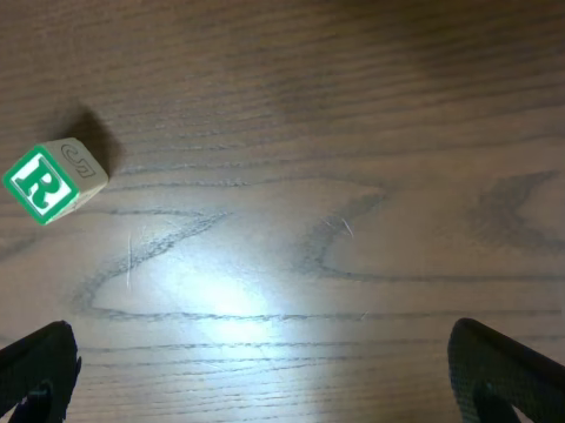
What depth does the camera see point (204, 235) at? Tell me briefly.

The distance from the camera to point (204, 235) is 20.6 cm.

Guess how far point (560, 357) is from the lens. Tell me briefly.

Point (560, 357) lies at roughly 21.8 cm from the camera.

At what distance from the camera does point (71, 243) appear? Tell me briefly.

The camera depth at point (71, 243) is 21.1 cm.

